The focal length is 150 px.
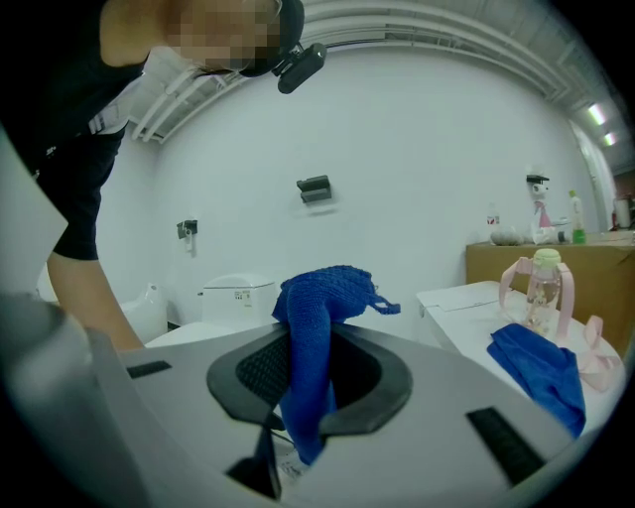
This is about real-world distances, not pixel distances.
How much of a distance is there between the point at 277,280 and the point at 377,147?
1019 mm

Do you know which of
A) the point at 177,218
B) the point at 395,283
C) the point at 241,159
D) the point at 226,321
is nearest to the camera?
the point at 226,321

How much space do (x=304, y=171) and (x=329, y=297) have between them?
93.1 cm

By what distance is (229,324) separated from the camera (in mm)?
633

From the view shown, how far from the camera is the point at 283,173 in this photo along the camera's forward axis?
89.3 cm

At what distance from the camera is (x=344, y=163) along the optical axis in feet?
2.635

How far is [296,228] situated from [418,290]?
777 mm

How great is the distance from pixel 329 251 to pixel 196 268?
1.134m

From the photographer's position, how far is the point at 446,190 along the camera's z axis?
0.665 m

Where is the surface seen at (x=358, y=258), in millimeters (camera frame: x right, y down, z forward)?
(234, 45, 789)

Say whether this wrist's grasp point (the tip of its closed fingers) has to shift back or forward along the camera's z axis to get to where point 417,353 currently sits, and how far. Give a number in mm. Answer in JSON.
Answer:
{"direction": "back", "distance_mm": 50}

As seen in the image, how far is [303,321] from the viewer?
0.086 meters

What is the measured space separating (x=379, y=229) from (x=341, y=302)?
76.1 centimetres

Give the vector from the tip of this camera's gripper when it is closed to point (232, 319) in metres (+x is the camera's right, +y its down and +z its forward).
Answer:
(-0.388, 0.283, 0.522)

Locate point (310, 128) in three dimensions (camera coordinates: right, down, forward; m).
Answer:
(-0.034, -0.827, 0.856)

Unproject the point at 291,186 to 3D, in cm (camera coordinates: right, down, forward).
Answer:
(-14.8, -39.6, 88.0)

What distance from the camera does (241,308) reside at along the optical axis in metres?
0.615

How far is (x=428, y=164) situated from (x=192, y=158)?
2.034 m

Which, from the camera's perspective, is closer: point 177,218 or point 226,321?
point 226,321

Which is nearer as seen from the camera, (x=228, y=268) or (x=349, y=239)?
(x=349, y=239)

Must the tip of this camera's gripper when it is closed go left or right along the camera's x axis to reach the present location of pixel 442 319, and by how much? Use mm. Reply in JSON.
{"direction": "right", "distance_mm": 373}

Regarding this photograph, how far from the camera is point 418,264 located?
2.342 feet

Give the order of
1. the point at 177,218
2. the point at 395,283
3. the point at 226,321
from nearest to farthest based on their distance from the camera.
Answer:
the point at 226,321
the point at 395,283
the point at 177,218

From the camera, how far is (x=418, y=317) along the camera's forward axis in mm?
507

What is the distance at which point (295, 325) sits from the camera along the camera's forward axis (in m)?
0.087

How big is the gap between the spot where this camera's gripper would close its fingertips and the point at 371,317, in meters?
0.820

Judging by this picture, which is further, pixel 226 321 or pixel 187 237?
pixel 187 237
